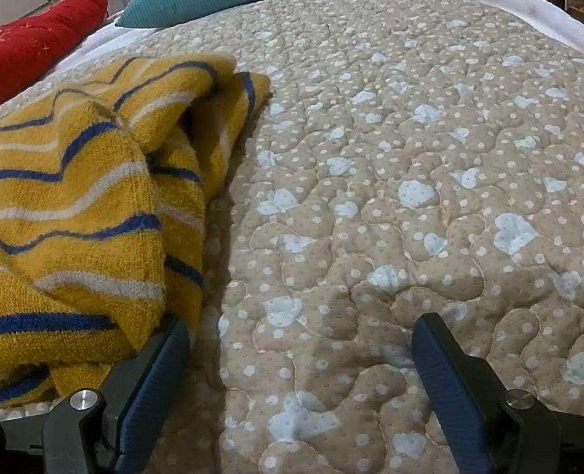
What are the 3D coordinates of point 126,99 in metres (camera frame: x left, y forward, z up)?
(0.076, 0.160, 0.061)

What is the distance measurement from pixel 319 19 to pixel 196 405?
15.56 inches

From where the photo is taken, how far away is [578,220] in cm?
11.6

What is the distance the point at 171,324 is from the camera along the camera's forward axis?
103mm

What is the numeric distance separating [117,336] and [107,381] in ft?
0.071

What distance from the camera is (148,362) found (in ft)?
0.285

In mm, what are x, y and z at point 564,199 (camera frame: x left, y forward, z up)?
(-106, 126, 13)

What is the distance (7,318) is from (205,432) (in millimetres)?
65

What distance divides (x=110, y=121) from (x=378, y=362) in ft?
0.403

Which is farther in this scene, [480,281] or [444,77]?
[444,77]

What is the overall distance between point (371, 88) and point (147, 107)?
0.448 feet

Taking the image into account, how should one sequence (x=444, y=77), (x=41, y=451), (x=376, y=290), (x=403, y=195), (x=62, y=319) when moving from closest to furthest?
(x=41, y=451) → (x=62, y=319) → (x=376, y=290) → (x=403, y=195) → (x=444, y=77)

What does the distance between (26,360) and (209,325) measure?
62 millimetres

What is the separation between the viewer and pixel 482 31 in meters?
0.259

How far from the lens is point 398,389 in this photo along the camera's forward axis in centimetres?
9.9

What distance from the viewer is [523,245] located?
0.386ft

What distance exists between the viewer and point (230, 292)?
5.39 inches

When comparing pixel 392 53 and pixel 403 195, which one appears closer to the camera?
pixel 403 195

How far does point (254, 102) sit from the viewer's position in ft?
0.758

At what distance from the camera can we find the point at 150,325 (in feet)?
0.324

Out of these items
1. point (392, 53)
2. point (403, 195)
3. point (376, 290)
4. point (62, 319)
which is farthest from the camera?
point (392, 53)

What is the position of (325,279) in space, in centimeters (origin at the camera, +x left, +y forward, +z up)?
(-1.1, 13.2, -1.4)

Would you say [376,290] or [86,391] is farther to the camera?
[376,290]
